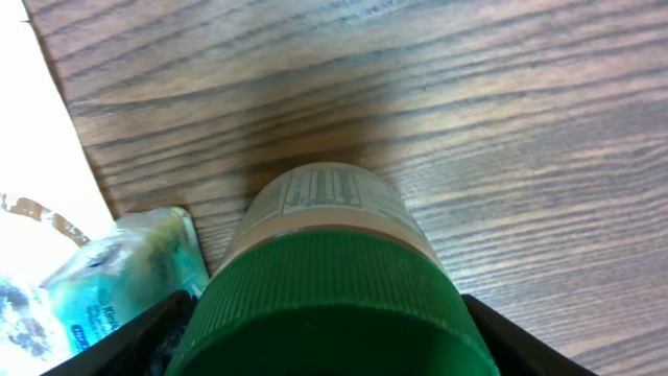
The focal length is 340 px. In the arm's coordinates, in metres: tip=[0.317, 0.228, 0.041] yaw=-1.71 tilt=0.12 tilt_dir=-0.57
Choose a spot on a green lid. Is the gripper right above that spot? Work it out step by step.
Green lid: pixel (330, 303)
Spot straight below the gripper: (325, 235)
Error right in the image ≈ -0.002 m
Error up in the image ≈ 0.027 m, ignoring height (the point only appears below the landing spot because of the viewpoint)
Image right, in the arm's axes = (cos(yaw), sin(yaw)) = (cos(-1.71), sin(-1.71)) = (-0.139, -0.990)
Image up, in the arm's axes = (-sin(yaw), cos(yaw)) = (0.990, -0.139)
Move = error right × image right + error up × image up = -0.002 × (-0.139, -0.990) + 0.027 × (0.990, -0.139) = (0.027, -0.002) m
New position = tip + move = (0.317, 0.228) + (0.027, -0.002) = (0.344, 0.226) m
Length of the move = √(0.027² + (-0.002)²) = 0.027 m
Lined up (within 0.02 m)? 0.027 ≥ 0.02, so no
